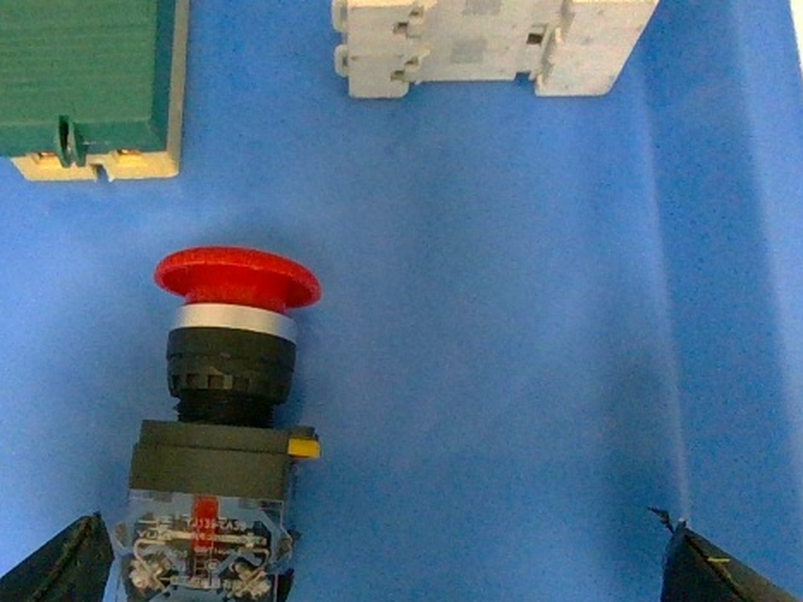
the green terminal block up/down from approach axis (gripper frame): 5 cm up.
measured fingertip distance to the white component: 13 cm.
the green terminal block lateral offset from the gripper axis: 6 cm to the left.
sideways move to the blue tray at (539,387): 5 cm to the right.
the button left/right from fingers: 3 cm to the left.
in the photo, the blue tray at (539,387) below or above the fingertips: Above.
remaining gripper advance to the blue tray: 7 cm.
